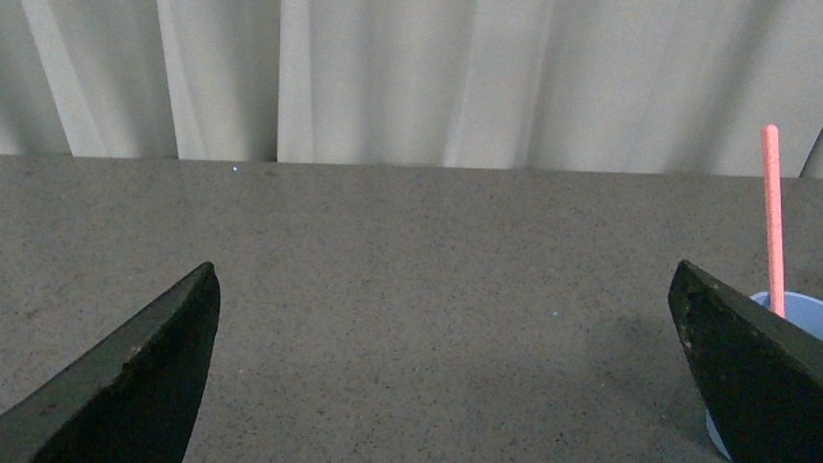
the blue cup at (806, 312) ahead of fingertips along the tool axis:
17.3 cm
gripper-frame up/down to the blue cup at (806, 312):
down by 18.2 cm
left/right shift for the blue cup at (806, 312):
right by 25.8 cm
